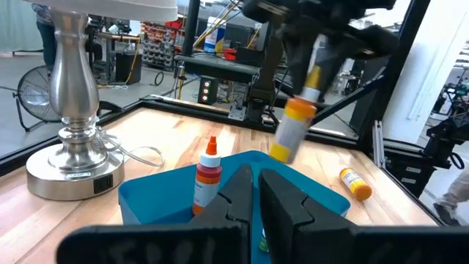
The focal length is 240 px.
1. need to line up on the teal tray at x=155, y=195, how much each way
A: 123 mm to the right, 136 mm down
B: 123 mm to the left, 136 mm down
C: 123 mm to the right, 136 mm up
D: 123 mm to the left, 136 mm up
B
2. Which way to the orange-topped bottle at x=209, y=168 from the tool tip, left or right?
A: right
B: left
B
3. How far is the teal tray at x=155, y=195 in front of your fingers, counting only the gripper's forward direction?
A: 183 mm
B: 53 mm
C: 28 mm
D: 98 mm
A
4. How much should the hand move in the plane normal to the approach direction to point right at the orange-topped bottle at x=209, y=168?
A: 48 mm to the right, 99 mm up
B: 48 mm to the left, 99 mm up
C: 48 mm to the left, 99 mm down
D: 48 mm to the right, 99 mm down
C
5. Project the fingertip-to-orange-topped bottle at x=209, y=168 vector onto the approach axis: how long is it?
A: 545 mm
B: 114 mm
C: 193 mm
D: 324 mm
C
